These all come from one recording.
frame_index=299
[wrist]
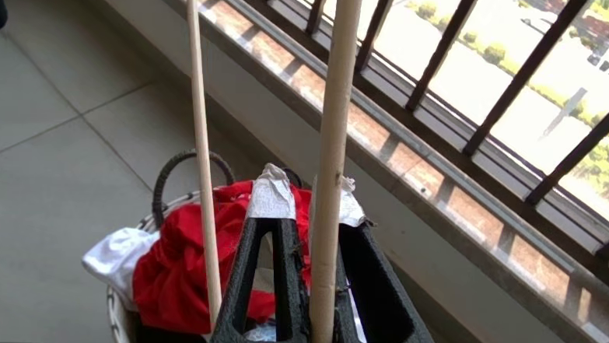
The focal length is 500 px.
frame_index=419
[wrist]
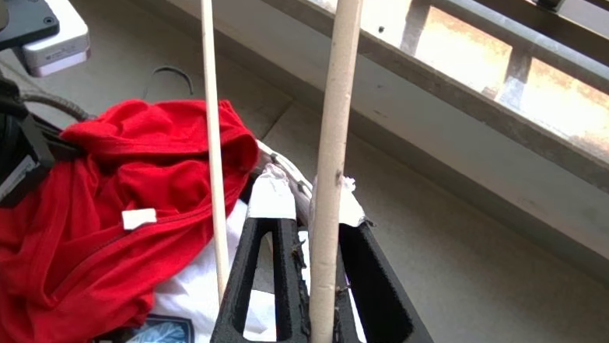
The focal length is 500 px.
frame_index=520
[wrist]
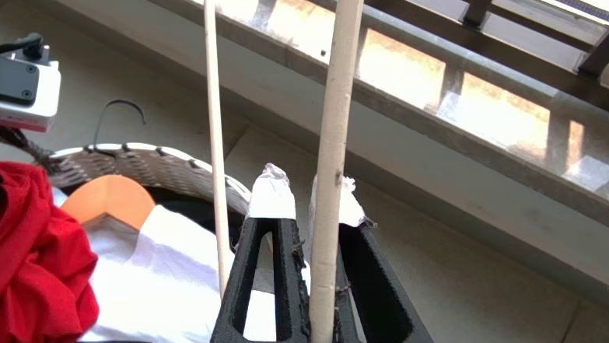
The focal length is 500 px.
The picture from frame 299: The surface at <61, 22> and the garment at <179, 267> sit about 108.6 cm from each other.
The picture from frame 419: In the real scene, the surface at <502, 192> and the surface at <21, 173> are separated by 58.8 cm, point to point.
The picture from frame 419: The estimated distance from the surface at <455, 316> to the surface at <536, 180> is 23.4 cm.
